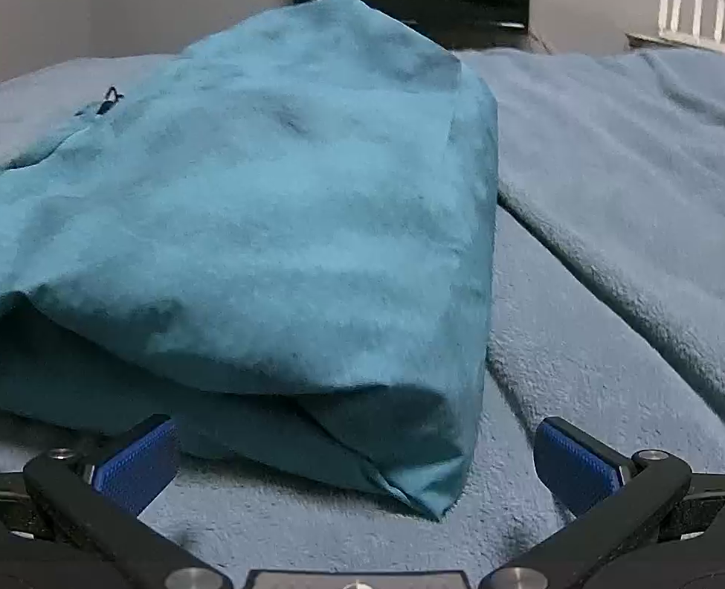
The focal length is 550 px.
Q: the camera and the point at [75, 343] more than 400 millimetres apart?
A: no
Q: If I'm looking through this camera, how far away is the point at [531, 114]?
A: 499 millimetres
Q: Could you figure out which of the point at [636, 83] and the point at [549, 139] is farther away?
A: the point at [636, 83]
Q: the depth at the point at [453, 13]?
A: 1507 millimetres
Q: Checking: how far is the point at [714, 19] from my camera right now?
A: 1285 millimetres
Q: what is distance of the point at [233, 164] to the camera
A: 236 millimetres
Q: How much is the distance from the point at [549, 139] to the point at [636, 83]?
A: 321 millimetres
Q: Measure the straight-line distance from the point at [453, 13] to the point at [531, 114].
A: 1218 millimetres
